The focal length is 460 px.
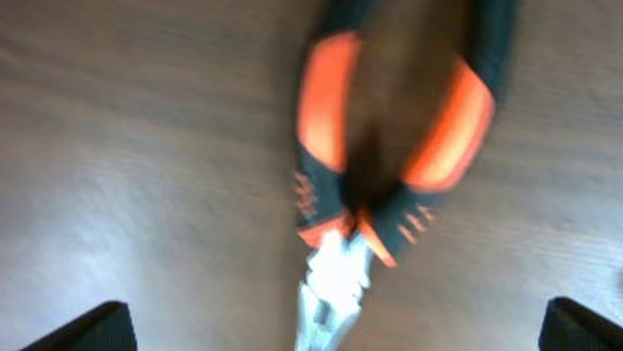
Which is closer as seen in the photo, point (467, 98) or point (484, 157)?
point (467, 98)

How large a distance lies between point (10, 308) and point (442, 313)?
175 millimetres

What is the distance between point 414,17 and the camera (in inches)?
4.96

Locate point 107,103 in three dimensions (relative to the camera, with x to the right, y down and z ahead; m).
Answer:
(-0.066, -0.023, 0.151)

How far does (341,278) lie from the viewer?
0.150 meters

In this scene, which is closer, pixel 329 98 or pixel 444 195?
pixel 329 98

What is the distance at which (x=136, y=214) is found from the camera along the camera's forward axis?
6.61 inches

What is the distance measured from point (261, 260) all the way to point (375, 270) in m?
0.042

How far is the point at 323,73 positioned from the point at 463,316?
108 mm

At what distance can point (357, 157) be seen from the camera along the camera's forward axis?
0.147 meters

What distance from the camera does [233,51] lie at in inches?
5.41

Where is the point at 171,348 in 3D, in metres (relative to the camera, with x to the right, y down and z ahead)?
(-0.058, 0.072, 0.195)

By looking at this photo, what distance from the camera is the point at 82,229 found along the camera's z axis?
6.84 inches

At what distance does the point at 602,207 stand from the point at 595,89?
0.040 meters

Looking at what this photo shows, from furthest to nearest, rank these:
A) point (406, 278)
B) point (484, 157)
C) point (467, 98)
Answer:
point (406, 278) → point (484, 157) → point (467, 98)

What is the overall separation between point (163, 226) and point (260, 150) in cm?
4.9

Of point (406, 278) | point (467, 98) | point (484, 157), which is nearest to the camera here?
point (467, 98)

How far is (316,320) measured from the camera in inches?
6.52

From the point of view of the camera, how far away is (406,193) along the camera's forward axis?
0.430ft

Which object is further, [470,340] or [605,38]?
[470,340]

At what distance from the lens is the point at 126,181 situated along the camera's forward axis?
162mm

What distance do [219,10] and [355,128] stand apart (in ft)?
0.175

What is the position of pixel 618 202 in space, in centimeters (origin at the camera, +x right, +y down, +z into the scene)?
(9.9, 0.9, 14.1)
